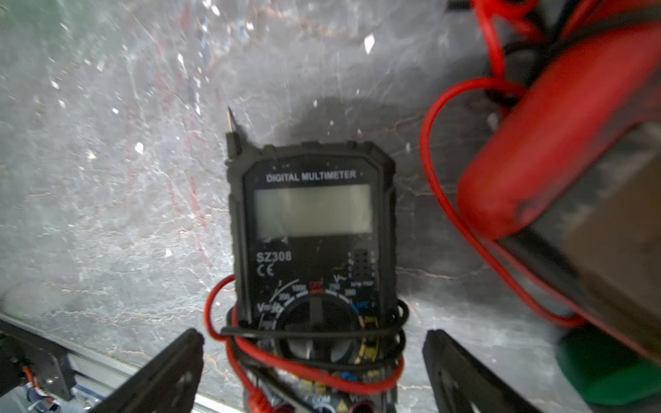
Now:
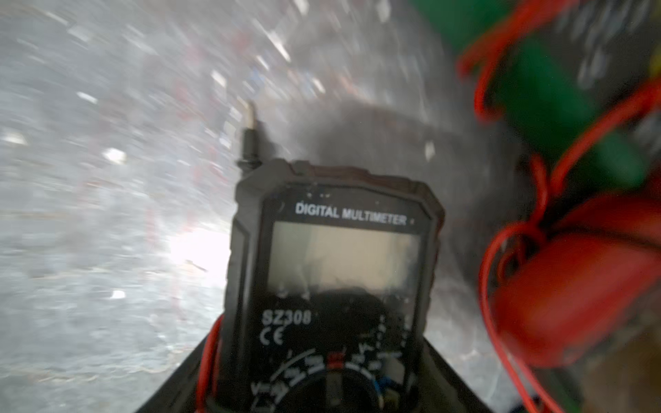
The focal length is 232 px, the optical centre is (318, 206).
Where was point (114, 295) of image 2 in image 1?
[166, 254]
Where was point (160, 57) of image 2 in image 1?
[142, 60]
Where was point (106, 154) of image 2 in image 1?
[135, 148]
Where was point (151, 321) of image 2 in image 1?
[192, 270]
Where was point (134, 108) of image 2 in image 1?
[140, 107]
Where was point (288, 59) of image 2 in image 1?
[219, 14]
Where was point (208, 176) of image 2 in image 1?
[194, 143]
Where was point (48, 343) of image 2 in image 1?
[143, 294]
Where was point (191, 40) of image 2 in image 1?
[155, 36]
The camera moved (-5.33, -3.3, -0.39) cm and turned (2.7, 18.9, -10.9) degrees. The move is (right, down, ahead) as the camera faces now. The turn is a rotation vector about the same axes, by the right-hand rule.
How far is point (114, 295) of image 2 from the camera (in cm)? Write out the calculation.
Same point in image 1: (166, 254)
Lens distortion: small
Corrected for the turn = (166, 254) rotated by (-2.7, -18.9, 10.9) degrees = (6, 235)
Shift in x = 6 - 114 = -108 px
Pixels from centre = 6 - 318 = -312 px
Depth = (focal length * move right - pixels from centre * move ahead) / shift = (232 * (-5.33) - (-312) * (-0.39)) / (-108) = (-1236.56 - 121.68) / (-108) = -1358.24 / (-108) = 12.6 cm
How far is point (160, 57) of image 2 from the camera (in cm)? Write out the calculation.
Same point in image 1: (142, 60)
Lens distortion: small, but non-square pixels can throw off triangulation
Depth by eye: about 10.6 cm
